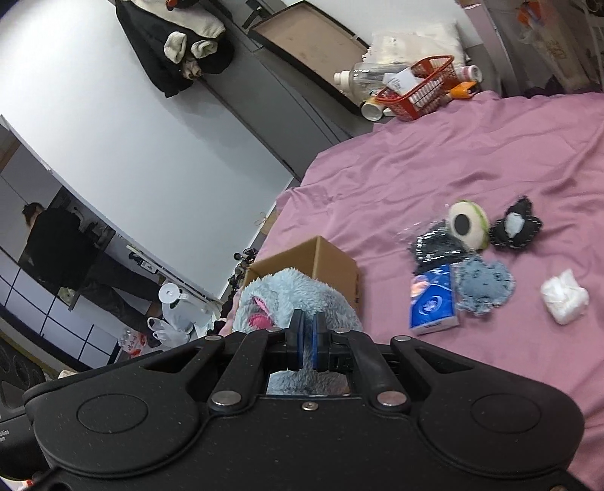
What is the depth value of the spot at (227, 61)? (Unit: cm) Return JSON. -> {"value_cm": 107.5}
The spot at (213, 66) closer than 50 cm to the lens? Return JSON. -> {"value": false}
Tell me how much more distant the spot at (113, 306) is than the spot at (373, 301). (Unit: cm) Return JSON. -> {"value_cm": 122.9}
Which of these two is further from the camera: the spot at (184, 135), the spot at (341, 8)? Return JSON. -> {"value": "spot at (184, 135)"}
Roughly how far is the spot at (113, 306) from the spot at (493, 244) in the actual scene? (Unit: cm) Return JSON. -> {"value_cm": 208.5}
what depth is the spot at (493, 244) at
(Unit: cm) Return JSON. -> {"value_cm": 26.1}
